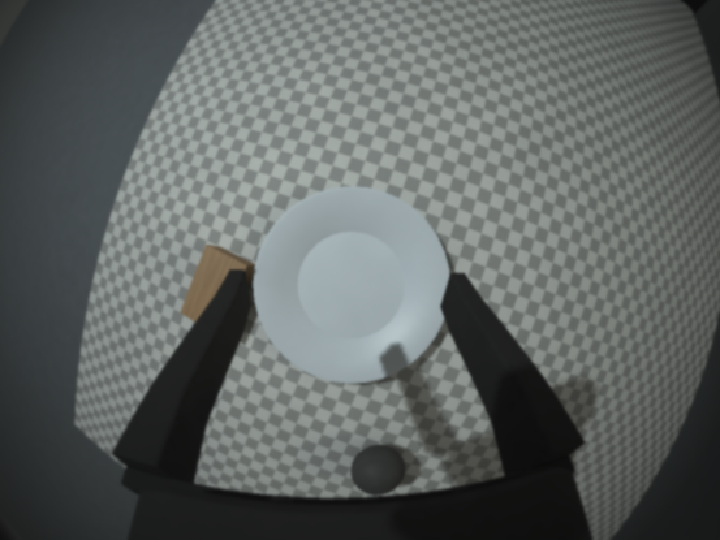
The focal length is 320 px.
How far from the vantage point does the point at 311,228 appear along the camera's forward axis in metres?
0.235

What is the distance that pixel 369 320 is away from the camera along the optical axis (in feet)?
0.783

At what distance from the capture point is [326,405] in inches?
9.64

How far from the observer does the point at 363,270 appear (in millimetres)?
239

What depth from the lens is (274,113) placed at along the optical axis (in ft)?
0.807

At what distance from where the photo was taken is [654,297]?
0.228 metres

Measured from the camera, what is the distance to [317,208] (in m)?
0.231

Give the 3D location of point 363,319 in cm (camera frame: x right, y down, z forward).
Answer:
(0.3, 3.7, 23.9)

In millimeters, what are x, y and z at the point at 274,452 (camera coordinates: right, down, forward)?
(-71, 164, 247)

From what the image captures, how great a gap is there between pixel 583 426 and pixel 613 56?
1.268 ft

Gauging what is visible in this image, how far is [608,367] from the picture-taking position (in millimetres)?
231

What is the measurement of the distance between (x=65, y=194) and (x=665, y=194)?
1.935 meters

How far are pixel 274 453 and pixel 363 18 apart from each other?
1.354ft

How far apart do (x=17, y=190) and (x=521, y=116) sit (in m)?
2.357

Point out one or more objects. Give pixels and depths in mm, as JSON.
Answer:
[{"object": "block", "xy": [212, 277], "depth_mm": 225}, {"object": "ball", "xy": [378, 470], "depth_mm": 204}, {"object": "plate", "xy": [350, 284], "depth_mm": 239}]
